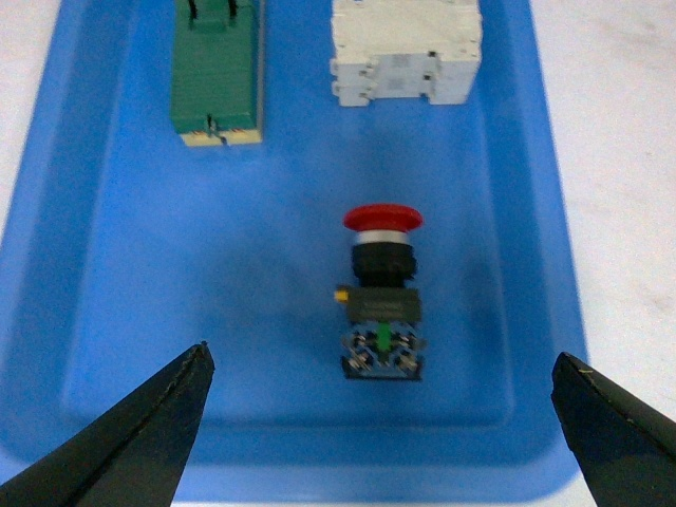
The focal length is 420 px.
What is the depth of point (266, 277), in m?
0.214
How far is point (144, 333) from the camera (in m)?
0.209
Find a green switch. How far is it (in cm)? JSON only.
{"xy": [220, 79], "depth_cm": 21.3}
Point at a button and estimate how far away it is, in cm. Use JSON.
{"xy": [382, 290], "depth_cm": 17.7}
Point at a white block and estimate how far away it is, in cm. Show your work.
Pixel: (407, 49)
Edge pixels: (335, 53), (480, 53)
Span in pixels = 480 - 335 = 145 px
Real span ~ 7.1 cm
Depth = focal length * real span / span in pixels = 420 * 7.1 / 145 = 20.6 cm
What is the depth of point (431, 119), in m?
0.234
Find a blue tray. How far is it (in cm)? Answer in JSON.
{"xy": [126, 316], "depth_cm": 21.2}
